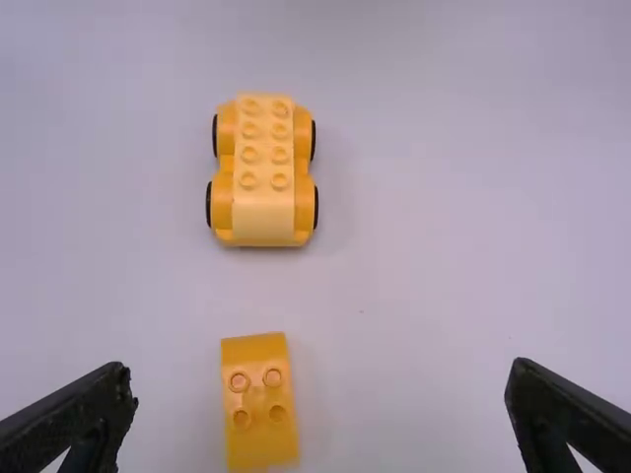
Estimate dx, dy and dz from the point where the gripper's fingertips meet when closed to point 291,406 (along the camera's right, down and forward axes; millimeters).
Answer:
(-12, 40, 80)

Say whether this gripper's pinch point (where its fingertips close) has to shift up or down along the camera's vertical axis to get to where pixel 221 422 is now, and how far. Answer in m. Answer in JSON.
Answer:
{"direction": "down", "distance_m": 0.053}

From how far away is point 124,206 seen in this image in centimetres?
22.5

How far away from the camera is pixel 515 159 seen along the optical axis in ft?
0.922

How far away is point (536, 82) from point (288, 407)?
0.320m

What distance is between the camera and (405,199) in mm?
253

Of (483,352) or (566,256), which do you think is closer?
(483,352)

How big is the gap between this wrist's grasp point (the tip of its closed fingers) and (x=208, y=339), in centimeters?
12.2

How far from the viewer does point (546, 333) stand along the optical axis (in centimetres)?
22.9

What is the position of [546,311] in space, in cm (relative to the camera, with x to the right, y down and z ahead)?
(14.1, 4.3, 23.5)

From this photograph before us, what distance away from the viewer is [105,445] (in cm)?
8.5

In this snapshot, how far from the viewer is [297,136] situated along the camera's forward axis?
0.224 meters

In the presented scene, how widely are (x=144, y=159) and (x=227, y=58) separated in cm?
10.2

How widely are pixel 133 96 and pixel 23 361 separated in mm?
173

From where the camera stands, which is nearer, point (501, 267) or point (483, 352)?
point (483, 352)

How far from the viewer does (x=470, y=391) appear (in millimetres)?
209

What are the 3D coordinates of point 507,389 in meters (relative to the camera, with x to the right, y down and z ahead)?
(0.047, 0.037, 0.095)

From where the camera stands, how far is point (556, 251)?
25.3 cm

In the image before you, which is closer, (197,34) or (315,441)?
(315,441)

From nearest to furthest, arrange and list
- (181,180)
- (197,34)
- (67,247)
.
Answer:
1. (67,247)
2. (181,180)
3. (197,34)

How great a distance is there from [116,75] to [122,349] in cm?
18.6

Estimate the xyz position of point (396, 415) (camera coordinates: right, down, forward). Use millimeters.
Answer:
(41, 90, 199)

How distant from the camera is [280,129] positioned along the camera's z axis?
21.4cm

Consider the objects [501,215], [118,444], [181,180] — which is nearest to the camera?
[118,444]

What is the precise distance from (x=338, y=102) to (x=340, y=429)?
8.37 inches

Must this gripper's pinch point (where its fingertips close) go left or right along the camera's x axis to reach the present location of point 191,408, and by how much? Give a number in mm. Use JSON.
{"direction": "left", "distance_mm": 62}

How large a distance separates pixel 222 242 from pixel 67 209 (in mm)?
94
